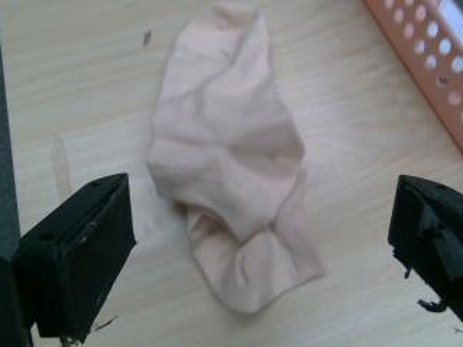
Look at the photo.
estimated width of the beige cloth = 8.5 centimeters
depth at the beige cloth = 17.5 centimeters
